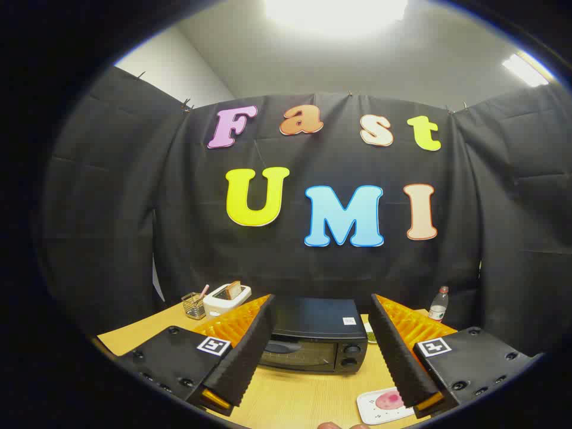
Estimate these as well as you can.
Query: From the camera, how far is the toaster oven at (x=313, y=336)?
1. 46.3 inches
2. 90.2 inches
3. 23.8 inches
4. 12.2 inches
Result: 4. 12.2 inches
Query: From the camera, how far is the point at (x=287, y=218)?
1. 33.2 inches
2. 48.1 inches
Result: 1. 33.2 inches
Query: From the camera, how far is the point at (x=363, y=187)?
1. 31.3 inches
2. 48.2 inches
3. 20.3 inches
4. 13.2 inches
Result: 1. 31.3 inches
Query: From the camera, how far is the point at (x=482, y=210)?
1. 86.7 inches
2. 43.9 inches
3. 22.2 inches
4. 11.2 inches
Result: 3. 22.2 inches
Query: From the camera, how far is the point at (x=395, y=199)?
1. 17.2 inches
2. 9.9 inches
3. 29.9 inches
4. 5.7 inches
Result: 3. 29.9 inches
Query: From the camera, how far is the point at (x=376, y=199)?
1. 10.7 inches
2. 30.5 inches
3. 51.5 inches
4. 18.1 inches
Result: 2. 30.5 inches
